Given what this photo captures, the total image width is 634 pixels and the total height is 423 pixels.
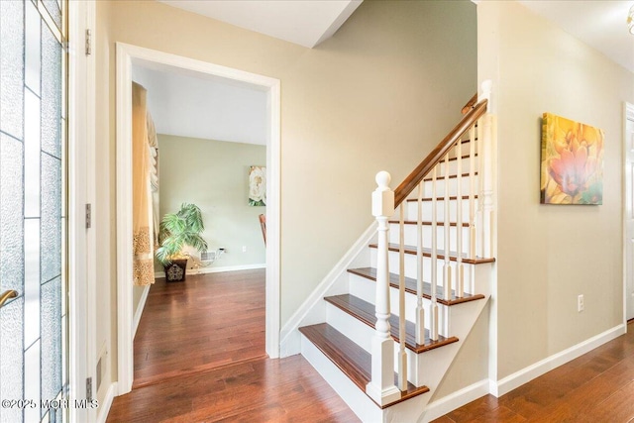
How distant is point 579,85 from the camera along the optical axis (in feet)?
6.70

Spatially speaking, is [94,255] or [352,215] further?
[352,215]

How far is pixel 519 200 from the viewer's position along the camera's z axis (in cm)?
170

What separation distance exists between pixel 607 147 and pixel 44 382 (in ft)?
12.5

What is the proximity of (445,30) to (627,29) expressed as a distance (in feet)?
4.85

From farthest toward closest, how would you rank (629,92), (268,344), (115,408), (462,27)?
(462,27)
(629,92)
(268,344)
(115,408)

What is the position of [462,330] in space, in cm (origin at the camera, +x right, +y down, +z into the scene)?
(81, 67, 150)

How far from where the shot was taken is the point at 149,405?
59.8 inches

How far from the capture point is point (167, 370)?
1.85 meters

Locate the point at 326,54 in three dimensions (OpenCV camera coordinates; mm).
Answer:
(77, -1288, 2209)

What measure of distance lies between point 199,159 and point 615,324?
591 centimetres

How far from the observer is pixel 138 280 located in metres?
1.90

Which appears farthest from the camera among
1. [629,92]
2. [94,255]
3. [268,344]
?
[629,92]

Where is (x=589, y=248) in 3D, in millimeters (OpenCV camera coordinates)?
(2163, 290, 2127)

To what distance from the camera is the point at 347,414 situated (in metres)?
1.45

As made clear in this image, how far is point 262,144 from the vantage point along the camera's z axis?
18.2 ft

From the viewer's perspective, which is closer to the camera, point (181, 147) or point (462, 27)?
point (462, 27)

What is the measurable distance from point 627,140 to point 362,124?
102 inches

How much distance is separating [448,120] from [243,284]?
141 inches

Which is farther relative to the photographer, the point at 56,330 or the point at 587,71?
the point at 587,71

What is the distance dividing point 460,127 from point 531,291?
119 cm

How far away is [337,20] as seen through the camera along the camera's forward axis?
185 cm

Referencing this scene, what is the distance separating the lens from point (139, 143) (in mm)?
1997
